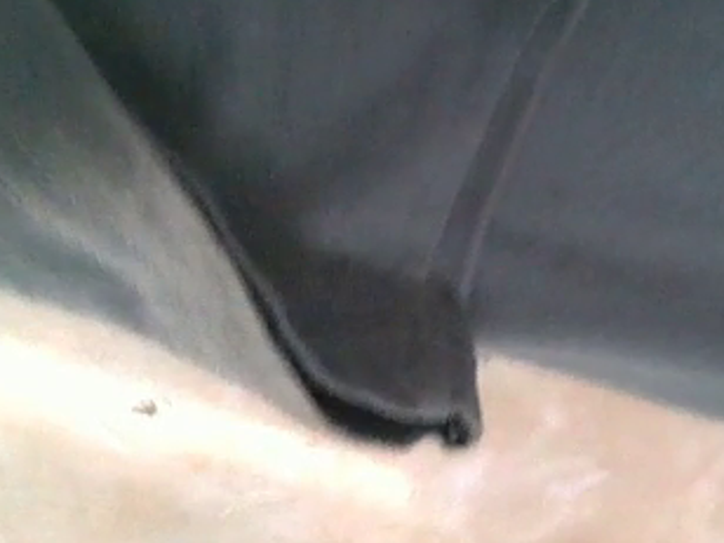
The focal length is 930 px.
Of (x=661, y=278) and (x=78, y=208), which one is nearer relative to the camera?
(x=78, y=208)

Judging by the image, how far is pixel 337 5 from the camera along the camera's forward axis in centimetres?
15.0

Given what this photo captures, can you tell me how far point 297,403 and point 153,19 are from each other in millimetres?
74

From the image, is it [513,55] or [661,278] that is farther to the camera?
[661,278]

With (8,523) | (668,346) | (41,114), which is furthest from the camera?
(668,346)

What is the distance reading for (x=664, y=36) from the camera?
168mm

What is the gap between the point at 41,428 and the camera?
0.166m

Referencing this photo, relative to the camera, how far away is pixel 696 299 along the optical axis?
19.4 centimetres

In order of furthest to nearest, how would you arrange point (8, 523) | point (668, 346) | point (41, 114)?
point (668, 346), point (8, 523), point (41, 114)

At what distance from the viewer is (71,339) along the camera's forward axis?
161 mm

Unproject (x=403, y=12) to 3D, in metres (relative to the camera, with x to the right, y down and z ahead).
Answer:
(0.007, -0.043, 0.154)

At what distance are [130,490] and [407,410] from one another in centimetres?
5.4

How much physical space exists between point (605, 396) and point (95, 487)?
0.345ft

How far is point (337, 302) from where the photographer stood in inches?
6.69

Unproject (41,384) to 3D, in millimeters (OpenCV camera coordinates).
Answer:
(-55, 19, 163)

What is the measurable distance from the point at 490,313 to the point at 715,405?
66 millimetres

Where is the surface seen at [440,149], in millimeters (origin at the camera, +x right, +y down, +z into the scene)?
(14, -22, 165)

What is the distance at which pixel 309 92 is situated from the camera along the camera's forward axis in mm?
155

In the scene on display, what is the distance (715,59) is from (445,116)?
56 mm

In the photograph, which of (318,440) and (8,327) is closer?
(8,327)

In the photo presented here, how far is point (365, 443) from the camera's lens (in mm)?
185

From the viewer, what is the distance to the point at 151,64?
14.6 centimetres

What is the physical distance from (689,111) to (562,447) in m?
0.077
